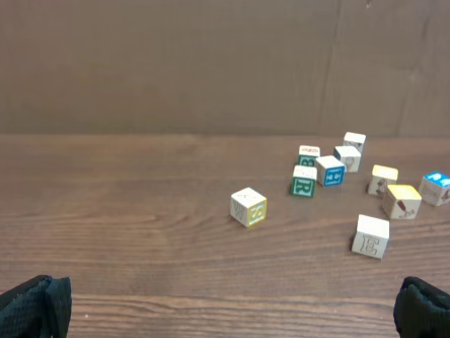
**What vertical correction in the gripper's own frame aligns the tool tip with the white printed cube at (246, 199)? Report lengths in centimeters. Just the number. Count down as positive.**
11.8

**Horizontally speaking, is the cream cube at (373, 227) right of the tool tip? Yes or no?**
Yes

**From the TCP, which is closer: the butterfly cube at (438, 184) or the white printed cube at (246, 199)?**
white printed cube

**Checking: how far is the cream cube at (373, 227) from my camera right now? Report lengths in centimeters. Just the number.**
33.6

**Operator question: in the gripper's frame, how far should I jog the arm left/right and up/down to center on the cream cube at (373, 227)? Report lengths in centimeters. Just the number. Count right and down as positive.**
15.7, 12.1

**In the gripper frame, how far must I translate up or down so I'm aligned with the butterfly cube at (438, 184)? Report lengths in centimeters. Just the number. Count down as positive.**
11.5

